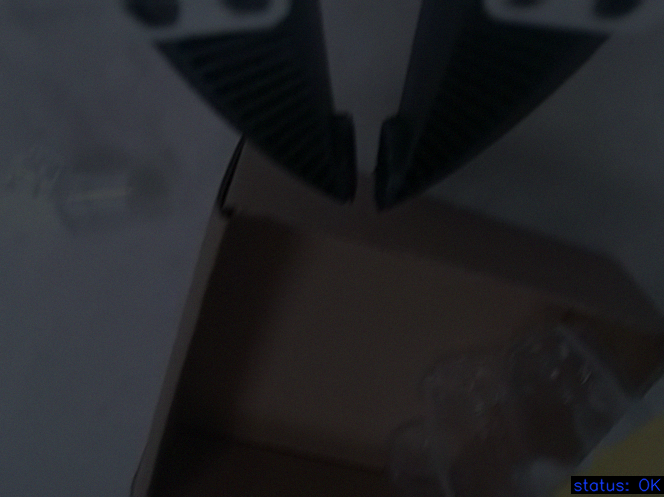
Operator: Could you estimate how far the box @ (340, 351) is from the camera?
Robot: 247 mm.
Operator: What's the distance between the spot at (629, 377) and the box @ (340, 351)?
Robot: 113 mm.
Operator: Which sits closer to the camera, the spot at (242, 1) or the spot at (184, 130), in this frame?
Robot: The spot at (242, 1).
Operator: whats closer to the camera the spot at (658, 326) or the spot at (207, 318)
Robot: The spot at (658, 326).
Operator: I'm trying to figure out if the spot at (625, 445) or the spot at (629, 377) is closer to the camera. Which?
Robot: The spot at (625, 445).
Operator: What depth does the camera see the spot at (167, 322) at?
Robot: 240 mm.
